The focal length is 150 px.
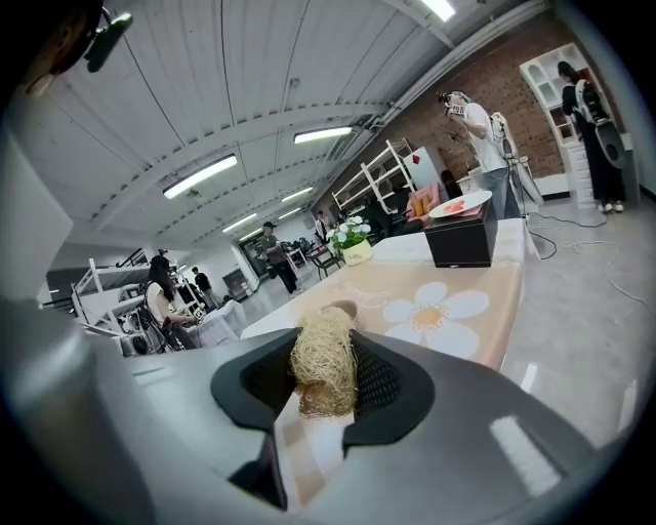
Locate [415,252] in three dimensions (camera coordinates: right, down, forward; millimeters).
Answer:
(274, -13, 442)

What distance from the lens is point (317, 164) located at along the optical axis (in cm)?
391.3

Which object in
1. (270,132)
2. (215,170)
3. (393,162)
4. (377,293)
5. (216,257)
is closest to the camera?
(377,293)

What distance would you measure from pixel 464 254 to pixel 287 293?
3.462 m

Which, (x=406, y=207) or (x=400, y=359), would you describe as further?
(x=406, y=207)

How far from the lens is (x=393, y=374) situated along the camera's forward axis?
0.058 meters

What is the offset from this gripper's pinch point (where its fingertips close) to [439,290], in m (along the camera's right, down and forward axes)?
(0.212, 0.008, 0.138)

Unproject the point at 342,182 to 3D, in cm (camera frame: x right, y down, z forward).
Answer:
(53.9, -256.5, 498.3)

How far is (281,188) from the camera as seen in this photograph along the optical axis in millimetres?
4363

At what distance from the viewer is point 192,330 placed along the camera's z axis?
1191 millimetres

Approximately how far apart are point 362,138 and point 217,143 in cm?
317.1

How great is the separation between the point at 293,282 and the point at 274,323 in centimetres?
302.4

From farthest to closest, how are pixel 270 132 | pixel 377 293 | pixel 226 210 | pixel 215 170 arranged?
pixel 226 210 → pixel 270 132 → pixel 215 170 → pixel 377 293

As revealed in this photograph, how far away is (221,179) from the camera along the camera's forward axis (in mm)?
2583

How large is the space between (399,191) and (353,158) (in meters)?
2.217

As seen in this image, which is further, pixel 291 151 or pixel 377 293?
pixel 291 151

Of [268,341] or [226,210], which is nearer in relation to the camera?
[268,341]

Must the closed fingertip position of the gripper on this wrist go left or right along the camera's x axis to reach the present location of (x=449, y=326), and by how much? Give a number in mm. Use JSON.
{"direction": "right", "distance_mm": 176}

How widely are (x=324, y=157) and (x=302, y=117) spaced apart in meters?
1.854

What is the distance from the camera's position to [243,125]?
1627mm

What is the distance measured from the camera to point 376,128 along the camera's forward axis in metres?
2.871

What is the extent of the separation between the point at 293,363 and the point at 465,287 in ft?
0.935

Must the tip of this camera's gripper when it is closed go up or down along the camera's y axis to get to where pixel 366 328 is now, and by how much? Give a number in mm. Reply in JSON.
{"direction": "down", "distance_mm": 77}

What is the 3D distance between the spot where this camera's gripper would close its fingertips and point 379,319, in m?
0.201

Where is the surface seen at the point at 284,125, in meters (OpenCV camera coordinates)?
(-0.664, -2.051, 1.947)

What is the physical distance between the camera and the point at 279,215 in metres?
4.810

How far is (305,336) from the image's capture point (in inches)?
3.65
